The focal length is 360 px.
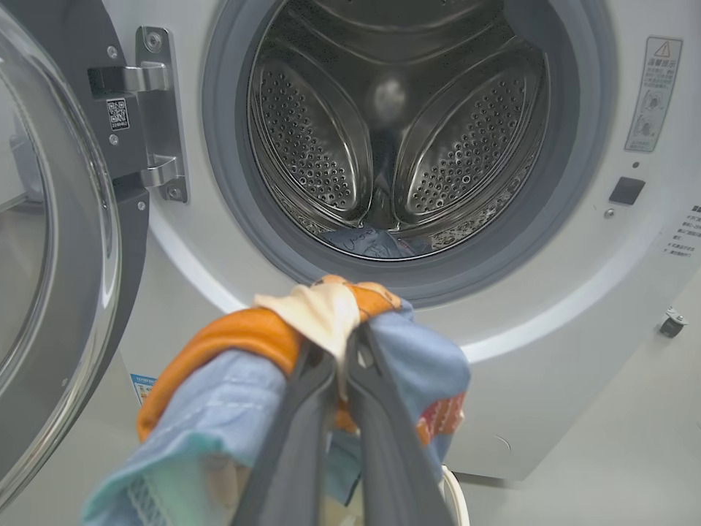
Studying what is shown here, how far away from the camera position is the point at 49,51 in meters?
0.19

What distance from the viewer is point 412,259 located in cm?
39.5

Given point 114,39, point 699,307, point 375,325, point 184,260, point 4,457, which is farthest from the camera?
point 699,307

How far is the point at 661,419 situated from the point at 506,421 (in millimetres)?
517

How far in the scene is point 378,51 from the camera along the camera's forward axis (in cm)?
52.6

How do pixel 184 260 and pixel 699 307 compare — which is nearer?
pixel 184 260

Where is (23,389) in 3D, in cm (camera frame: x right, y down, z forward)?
(-19.2, 7.4, 19.1)

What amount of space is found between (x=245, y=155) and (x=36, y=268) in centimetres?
18.2

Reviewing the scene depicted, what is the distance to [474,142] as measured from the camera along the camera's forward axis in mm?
597

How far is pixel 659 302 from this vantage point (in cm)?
33.7

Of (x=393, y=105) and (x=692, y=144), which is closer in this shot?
(x=692, y=144)

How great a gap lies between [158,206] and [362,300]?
30.6 centimetres

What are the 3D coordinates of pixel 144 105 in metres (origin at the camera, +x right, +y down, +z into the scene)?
(-0.162, -0.124, 0.275)

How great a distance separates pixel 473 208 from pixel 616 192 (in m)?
0.31

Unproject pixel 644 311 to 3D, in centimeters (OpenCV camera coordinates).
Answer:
(27.7, 4.6, 34.3)

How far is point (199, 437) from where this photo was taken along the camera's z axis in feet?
0.22

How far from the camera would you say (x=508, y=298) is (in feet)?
1.19

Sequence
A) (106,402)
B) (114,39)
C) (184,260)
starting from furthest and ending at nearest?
1. (106,402)
2. (184,260)
3. (114,39)

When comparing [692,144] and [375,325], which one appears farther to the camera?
[692,144]

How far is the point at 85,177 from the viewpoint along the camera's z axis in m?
0.17

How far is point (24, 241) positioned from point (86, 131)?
0.332 feet

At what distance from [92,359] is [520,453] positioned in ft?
1.65

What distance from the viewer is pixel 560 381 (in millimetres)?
393
